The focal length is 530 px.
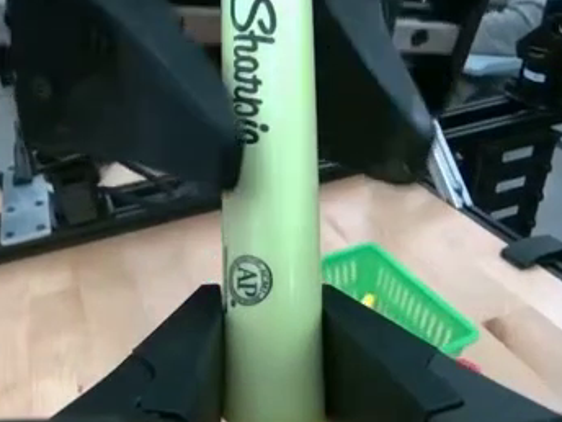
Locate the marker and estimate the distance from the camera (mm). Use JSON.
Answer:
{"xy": [268, 192], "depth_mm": 95}

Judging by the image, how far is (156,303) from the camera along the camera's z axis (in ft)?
1.45

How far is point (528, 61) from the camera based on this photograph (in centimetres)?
72.1

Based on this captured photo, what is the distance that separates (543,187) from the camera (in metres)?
0.76

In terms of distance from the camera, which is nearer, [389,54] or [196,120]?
[196,120]

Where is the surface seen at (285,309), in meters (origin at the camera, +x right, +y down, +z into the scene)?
(0.000, 0.017, 0.092)

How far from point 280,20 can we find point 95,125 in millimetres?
50

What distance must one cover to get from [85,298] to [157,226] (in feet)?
0.40

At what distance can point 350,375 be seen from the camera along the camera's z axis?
82mm

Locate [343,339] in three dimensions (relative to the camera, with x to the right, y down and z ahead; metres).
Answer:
(0.009, 0.020, 0.085)

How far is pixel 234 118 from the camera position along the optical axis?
0.09m

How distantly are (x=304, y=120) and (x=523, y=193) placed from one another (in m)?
0.72

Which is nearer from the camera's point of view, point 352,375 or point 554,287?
point 352,375

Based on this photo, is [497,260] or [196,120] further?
[497,260]

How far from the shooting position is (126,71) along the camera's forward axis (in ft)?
0.33

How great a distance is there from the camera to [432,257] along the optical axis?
491 mm

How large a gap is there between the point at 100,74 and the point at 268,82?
0.133 feet

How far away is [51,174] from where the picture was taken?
1.662ft
